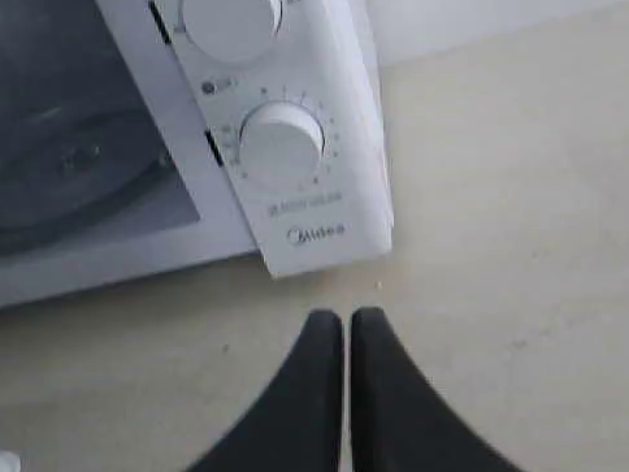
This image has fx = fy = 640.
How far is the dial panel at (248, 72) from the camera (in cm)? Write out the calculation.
True span ≈ 8.7 cm
Edge pixels: (193, 96), (348, 31)
Span in the image = sqrt((348 - 193)^2 + (96 - 31)^2) = 168 px
Distance from the camera = focal length * true span / span in the image = 640 * 8.7 / 168 = 33.1 cm
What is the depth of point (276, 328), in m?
0.39
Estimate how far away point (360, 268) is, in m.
0.41
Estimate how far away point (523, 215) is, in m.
0.41
